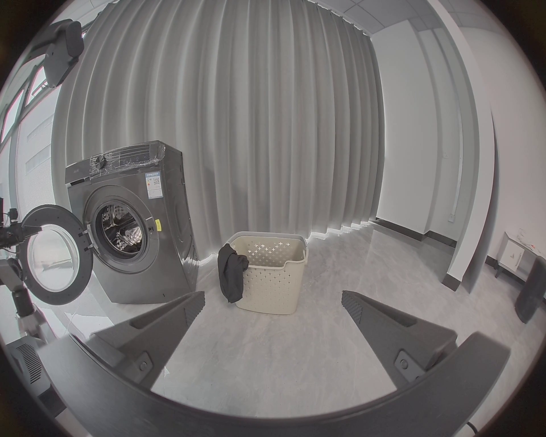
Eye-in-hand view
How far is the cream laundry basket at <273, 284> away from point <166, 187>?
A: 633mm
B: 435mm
A
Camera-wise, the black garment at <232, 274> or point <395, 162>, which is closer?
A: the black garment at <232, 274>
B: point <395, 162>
A
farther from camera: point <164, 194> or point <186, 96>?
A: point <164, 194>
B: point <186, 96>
B
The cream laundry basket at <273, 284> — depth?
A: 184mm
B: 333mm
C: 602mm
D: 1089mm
C
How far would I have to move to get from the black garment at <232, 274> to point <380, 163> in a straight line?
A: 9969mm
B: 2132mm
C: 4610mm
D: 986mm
B
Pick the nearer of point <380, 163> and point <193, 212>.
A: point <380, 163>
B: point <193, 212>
B
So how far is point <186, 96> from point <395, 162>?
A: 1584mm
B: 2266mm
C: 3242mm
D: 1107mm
B
